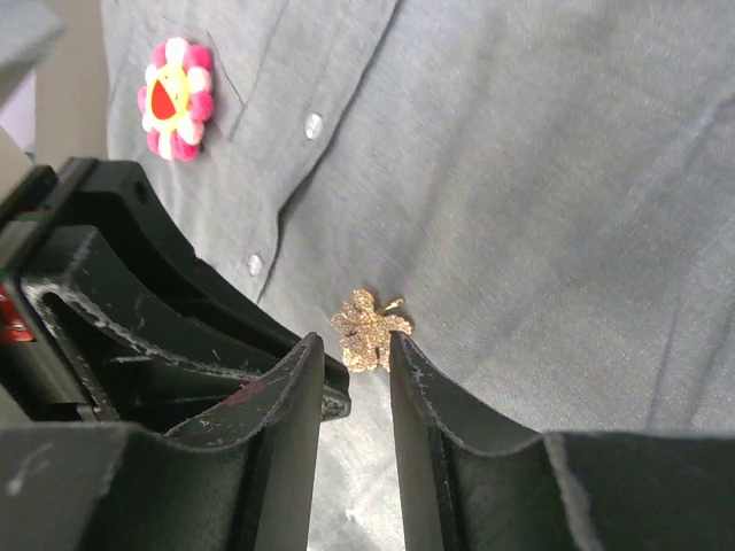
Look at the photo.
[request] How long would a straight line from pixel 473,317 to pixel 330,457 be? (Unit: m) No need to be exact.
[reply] Roughly 0.12 metres in a straight line.
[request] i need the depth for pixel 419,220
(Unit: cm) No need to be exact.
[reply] Depth: 18 centimetres.
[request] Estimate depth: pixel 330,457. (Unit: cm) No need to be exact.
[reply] 23 centimetres.
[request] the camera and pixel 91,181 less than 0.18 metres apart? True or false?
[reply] true
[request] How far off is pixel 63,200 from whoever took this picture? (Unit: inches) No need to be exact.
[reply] 5 inches or so.
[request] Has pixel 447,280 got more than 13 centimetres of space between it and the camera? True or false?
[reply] true
